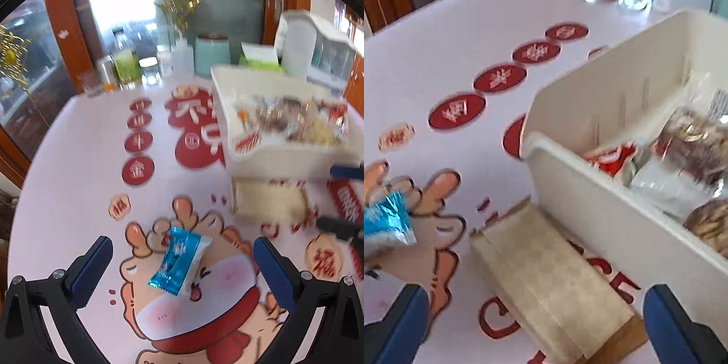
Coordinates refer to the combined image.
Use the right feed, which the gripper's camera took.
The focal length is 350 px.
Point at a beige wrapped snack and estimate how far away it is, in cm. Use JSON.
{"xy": [554, 293], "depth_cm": 20.3}
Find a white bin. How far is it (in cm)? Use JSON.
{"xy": [625, 225], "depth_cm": 17.1}
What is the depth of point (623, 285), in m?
0.22
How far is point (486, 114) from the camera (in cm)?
33.1
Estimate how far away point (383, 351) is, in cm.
7.6
